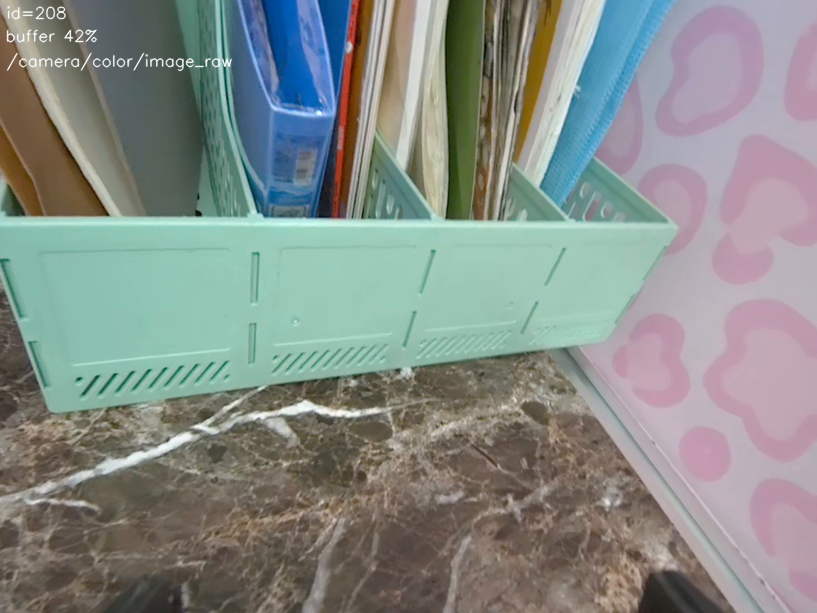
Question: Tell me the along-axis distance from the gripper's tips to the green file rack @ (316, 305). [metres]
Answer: 0.14 m.

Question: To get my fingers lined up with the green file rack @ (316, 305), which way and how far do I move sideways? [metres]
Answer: Left 0.04 m.

